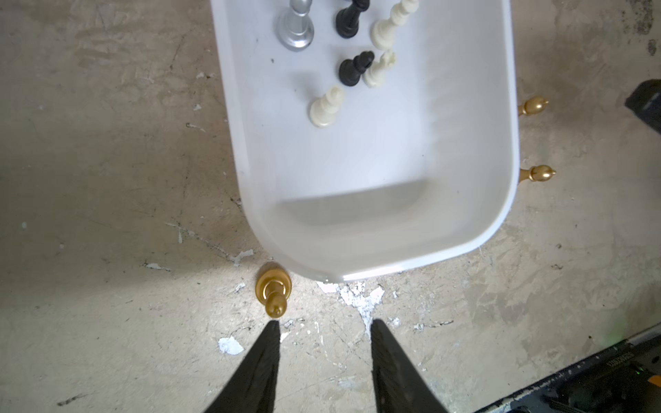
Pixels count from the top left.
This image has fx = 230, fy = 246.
Question: hand lined up w/ the black pawn at (347, 16) to within 2 in?
(A) No
(B) Yes
Answer: A

Question: What move in the gripper's own frame would carry the fingertips to the white tub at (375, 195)?
(A) left by 2 in, then up by 0 in, then forward by 4 in
(B) right by 2 in, then up by 0 in, then forward by 4 in
Answer: B

Question: How far past the fingertips, in the pointing direction, is the black pawn at (347, 16)?
(A) 5 in
(B) 3 in
Answer: A

